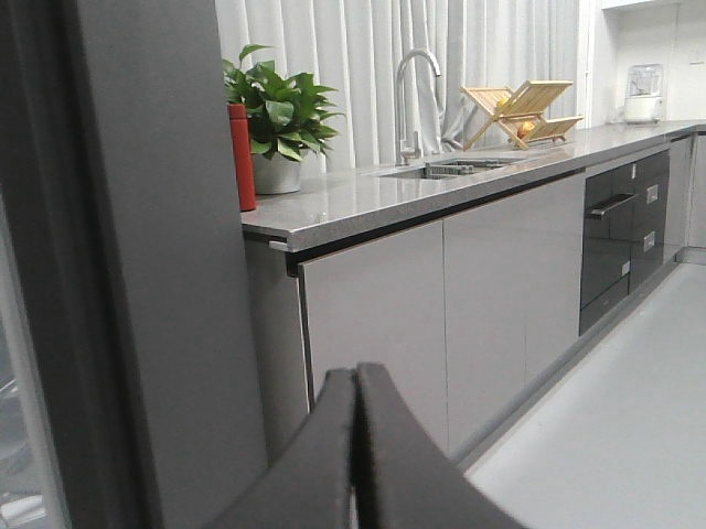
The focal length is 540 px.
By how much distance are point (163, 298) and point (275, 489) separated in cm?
66.2

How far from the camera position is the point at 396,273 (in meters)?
1.224

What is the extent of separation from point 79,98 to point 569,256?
1933 mm

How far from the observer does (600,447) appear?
174.2 cm

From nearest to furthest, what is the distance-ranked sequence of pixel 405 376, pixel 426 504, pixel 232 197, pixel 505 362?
1. pixel 426 504
2. pixel 232 197
3. pixel 405 376
4. pixel 505 362

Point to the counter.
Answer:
[442,187]

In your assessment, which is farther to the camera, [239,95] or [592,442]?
[592,442]

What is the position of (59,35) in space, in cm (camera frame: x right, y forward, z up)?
(-17.5, 32.0, 12.8)

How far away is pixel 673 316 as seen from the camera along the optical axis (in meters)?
2.650

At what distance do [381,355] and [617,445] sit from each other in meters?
1.037

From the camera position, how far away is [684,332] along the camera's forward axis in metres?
2.489

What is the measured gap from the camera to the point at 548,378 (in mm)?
2074

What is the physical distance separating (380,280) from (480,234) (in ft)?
1.472

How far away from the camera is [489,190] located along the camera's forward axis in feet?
4.691

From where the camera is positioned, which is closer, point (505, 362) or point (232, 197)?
point (232, 197)

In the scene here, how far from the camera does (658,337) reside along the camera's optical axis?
2454 mm

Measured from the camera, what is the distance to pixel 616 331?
253.6 cm

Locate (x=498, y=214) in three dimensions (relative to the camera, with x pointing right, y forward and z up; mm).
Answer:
(409, 1571, 113)
